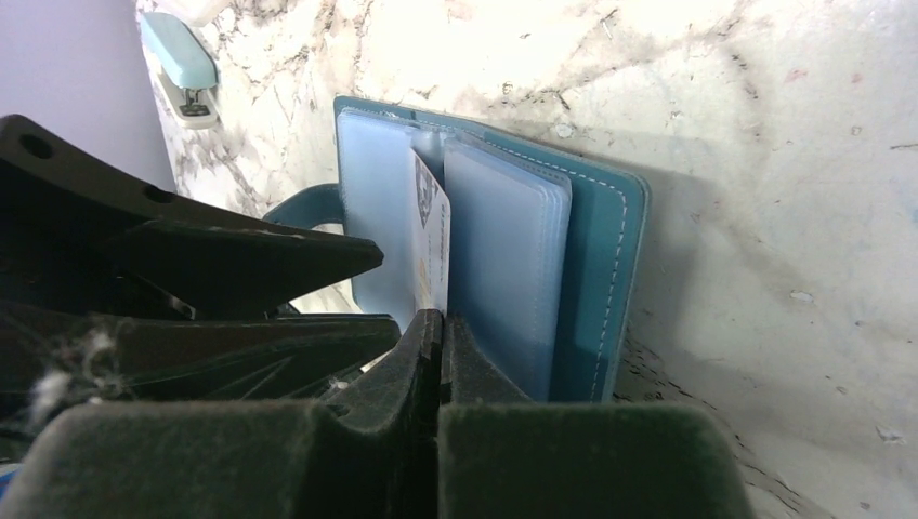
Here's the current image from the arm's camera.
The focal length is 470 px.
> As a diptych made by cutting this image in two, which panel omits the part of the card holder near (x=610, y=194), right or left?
left
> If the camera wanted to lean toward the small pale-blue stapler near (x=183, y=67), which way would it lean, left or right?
left
